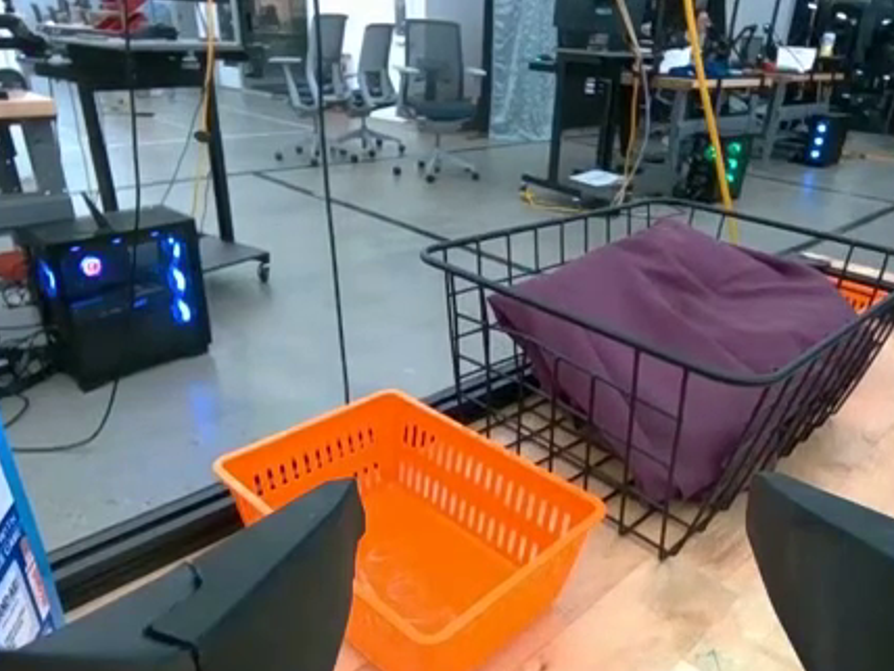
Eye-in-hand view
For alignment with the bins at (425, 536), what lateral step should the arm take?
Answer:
46 mm left
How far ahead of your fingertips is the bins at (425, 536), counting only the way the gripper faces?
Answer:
210 mm
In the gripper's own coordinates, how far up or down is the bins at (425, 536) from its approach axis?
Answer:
144 mm down
